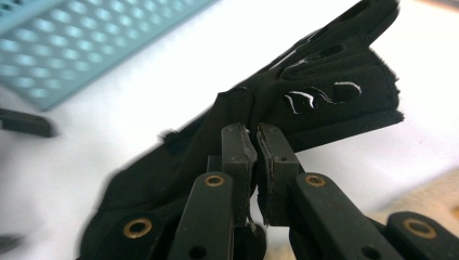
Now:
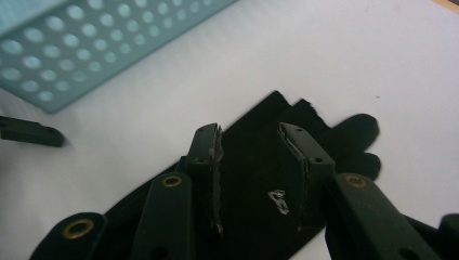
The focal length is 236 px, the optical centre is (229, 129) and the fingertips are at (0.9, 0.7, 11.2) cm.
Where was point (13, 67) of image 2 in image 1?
[12, 64]
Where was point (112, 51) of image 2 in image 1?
[99, 50]
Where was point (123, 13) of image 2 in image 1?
[119, 9]
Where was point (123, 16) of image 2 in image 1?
[119, 12]
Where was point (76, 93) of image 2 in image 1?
[65, 91]
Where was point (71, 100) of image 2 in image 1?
[61, 98]
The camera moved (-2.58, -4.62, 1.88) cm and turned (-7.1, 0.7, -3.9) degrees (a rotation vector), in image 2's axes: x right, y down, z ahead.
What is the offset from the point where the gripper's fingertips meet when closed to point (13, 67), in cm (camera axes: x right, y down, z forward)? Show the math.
In image 1: (12, 64)
Lens distortion: small
Without the rotation = (12, 64) rotated by (7.1, -0.7, 3.9) degrees = (2, 14)
Shift in y = 14 − 67 = -53 px
Pixels from centre = 14 − 129 = -115 px
Depth = (focal length × move down − pixels from centre × move ahead) ÷ shift = (236 × (-4.62) − (-115) × 1.88) ÷ (-53) = (-1090.32 − (-216.2)) ÷ (-53) = -874.12 ÷ (-53) = 16.5 cm
Right of the camera = (x − centre x) × depth ÷ focal length = (13 − 229) × 16.5 ÷ 236 = -15.1 cm
Down from the camera = (y − centre y) × depth ÷ focal length = (67 − 129) × 16.5 ÷ 236 = -4.3 cm
Offset = (right, down, depth) − fingertips = (-15.1, -4.3, 16.5) − (0.9, 0.7, 11.2) = (-16.0, -5.0, 5.3) cm
Between the fingers? no
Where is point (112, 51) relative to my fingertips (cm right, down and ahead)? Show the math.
In image 1: (99, 50)
Lens distortion: small
Without the rotation = (99, 50) rotated by (7.1, -0.7, 3.9) degrees = (95, 6)
Shift in y = 6 − 51 = -45 px
Pixels from centre = 6 − 129 = -123 px
Depth = (focal length × move down − pixels from centre × move ahead) ÷ shift = (236 × (-4.62) − (-123) × 1.88) ÷ (-45) = (-1090.32 − (-231.24)) ÷ (-45) = -859.08 ÷ (-45) = 19.1 cm
Right of the camera = (x − centre x) × depth ÷ focal length = (112 − 229) × 19.1 ÷ 236 = -9.5 cm
Down from the camera = (y − centre y) × depth ÷ focal length = (51 − 129) × 19.1 ÷ 236 = -6.3 cm
Offset = (right, down, depth) − fingertips = (-9.5, -6.3, 19.1) − (0.9, 0.7, 11.2) = (-10.4, -7.0, 7.9) cm
Between the fingers? no
